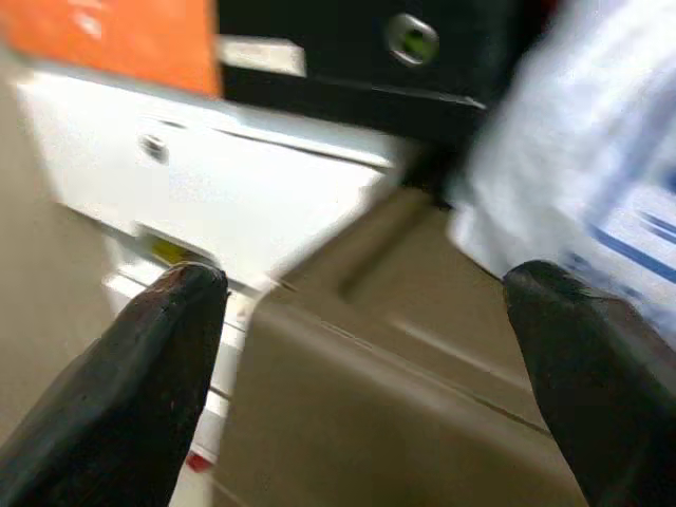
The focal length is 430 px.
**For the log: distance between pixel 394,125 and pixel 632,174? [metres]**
0.155 m.

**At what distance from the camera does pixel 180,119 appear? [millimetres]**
408 mm.

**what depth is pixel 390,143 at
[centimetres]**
34.9 cm.

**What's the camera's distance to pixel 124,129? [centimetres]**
44.3 cm.

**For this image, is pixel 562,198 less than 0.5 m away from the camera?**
Yes.

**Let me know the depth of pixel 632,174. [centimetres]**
22.0 cm.

